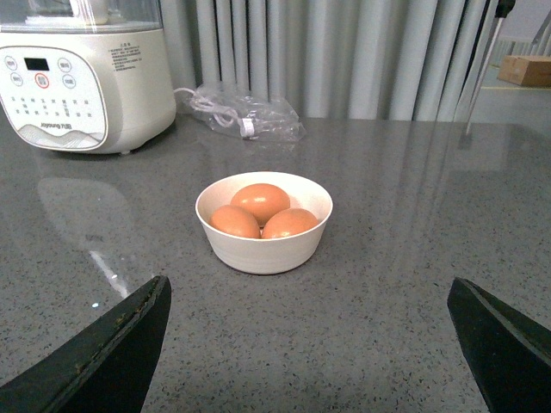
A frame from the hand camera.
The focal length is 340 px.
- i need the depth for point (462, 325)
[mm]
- It's roughly 93 mm from the lens.
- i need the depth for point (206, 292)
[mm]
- It's roughly 268 mm from the lens.
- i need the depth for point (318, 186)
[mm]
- It's roughly 323 mm from the lens.
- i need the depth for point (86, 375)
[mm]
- It's roughly 65 mm from the lens.
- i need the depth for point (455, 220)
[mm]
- It's roughly 364 mm from the lens.
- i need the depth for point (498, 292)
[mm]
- It's roughly 271 mm from the lens.
